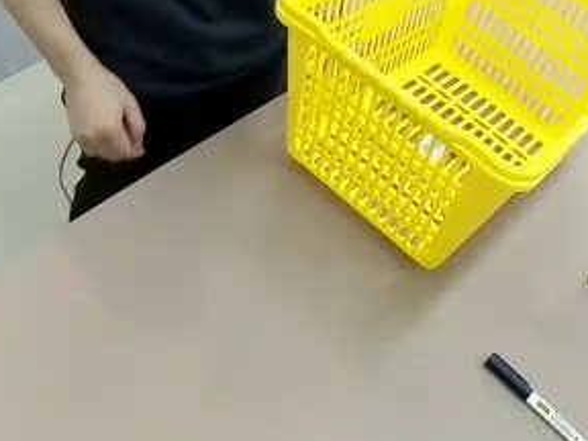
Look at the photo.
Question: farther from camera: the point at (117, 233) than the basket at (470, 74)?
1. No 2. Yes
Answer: 1

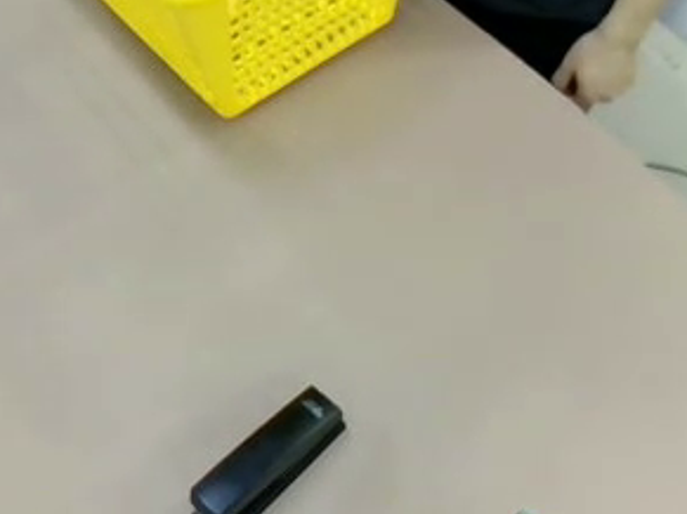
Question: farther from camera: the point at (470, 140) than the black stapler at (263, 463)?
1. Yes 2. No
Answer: 1

